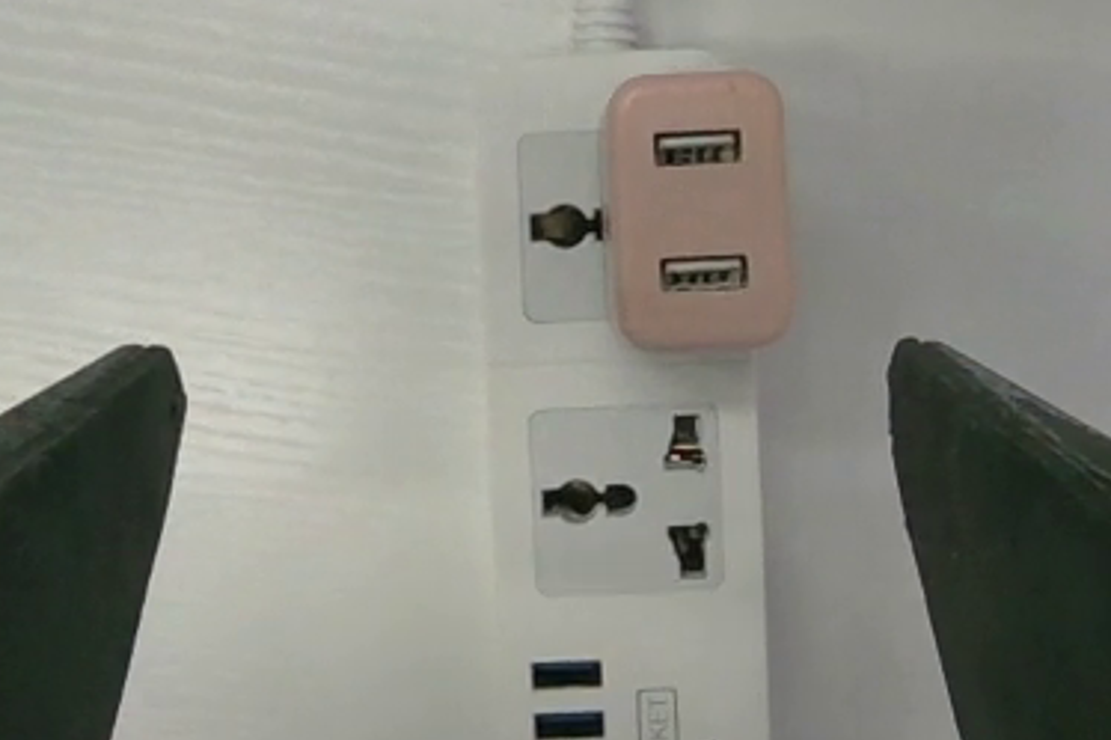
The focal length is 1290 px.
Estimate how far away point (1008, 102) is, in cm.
25.8
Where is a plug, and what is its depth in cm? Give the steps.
Pixel: (690, 135)
Edge pixels: (687, 71), (705, 350)
Size in pixels = √((705 - 687)² + (350 - 71)²) = 280 px
Physical size ≈ 4.0 cm
Distance = focal length × physical size / size in pixels = 1290 × 4.0 / 280 = 18.4 cm
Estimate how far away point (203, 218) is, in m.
0.26
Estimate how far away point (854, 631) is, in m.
0.26
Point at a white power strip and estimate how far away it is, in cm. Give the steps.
Pixel: (622, 426)
Edge pixels: (492, 490), (759, 481)
Size in pixels = √((759 - 492)² + (490 - 481)²) = 267 px
Physical size ≈ 4.8 cm
Distance = focal length × physical size / size in pixels = 1290 × 4.8 / 267 = 23.2 cm
